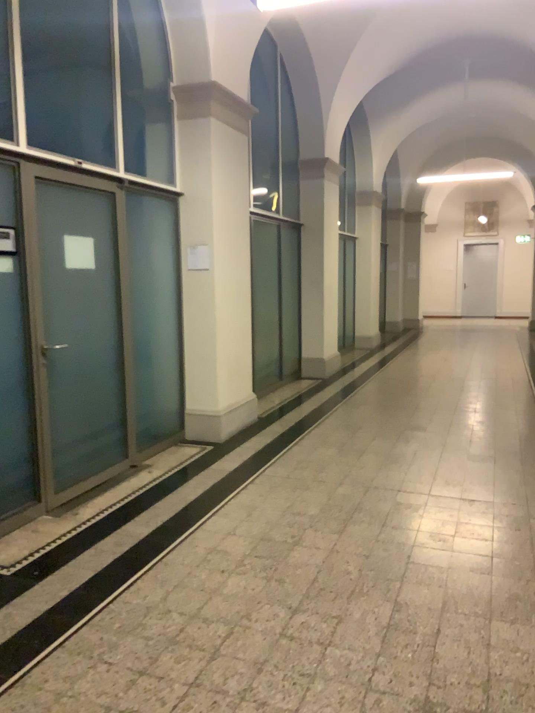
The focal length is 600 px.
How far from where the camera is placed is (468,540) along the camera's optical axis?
3266 mm

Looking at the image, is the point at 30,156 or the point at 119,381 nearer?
the point at 30,156

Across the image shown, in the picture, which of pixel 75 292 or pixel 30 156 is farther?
pixel 75 292

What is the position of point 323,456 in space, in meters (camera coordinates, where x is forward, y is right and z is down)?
(4.77, 0.46, 0.87)

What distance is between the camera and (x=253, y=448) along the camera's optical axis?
499 centimetres

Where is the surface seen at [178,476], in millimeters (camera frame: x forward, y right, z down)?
(4348, -642, 931)

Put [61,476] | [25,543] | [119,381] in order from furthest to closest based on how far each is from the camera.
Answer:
1. [119,381]
2. [61,476]
3. [25,543]

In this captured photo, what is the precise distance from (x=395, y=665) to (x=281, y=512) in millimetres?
1500

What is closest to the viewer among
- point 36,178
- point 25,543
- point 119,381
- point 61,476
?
point 25,543

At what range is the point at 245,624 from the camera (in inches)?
99.1

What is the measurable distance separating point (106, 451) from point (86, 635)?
6.68 ft

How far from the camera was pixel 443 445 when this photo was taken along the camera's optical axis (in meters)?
4.93

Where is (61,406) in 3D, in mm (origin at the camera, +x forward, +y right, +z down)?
(3846, -1323, 374)

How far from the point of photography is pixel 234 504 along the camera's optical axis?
12.5 ft

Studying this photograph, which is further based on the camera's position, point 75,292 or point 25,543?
point 75,292

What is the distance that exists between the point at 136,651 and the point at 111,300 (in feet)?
8.69

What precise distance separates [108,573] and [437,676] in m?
1.60

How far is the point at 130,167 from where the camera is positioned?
4.86 meters

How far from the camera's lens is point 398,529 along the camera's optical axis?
3414 mm

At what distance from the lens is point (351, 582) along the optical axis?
2848mm

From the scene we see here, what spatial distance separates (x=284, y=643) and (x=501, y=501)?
203cm

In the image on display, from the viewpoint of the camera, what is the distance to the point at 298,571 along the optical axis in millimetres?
2959

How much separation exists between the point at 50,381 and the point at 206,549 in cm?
143
